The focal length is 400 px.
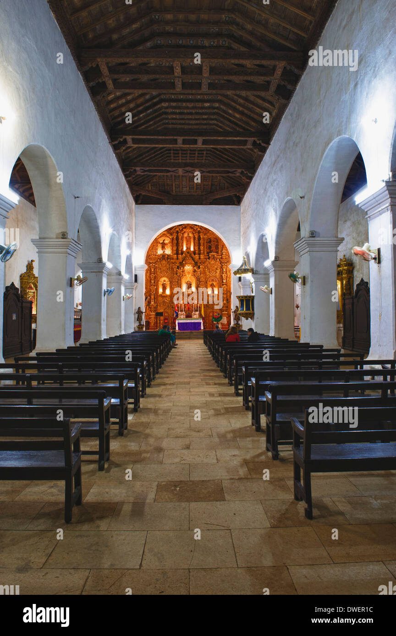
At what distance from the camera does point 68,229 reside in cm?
891

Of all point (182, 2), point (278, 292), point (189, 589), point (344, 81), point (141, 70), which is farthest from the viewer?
point (278, 292)

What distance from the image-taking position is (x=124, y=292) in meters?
19.6

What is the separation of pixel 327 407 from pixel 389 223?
12.5 ft

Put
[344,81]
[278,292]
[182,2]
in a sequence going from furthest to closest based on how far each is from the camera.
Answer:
[278,292], [182,2], [344,81]

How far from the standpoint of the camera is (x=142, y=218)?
2128 cm

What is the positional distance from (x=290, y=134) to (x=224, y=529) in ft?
35.6

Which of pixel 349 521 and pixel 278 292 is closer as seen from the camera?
pixel 349 521

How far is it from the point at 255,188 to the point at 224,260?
35.4ft

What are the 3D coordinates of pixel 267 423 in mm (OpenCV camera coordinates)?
(684, 1038, 3895)

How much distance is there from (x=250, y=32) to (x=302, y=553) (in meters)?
10.9

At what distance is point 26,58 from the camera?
21.3 feet

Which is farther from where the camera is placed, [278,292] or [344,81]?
[278,292]

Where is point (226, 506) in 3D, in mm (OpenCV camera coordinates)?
(200, 1318, 2781)

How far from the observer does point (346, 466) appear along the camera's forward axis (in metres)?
2.61

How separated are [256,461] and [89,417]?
1808 millimetres

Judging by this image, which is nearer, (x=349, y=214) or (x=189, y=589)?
(x=189, y=589)

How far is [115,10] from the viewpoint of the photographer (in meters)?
8.59

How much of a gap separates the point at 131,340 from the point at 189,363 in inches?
71.6

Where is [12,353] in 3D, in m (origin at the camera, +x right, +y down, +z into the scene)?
(-6.37, 1.23, 13.64)

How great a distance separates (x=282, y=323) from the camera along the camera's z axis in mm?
12891

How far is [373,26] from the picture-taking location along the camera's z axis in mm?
5938

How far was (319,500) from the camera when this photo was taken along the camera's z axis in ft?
9.36
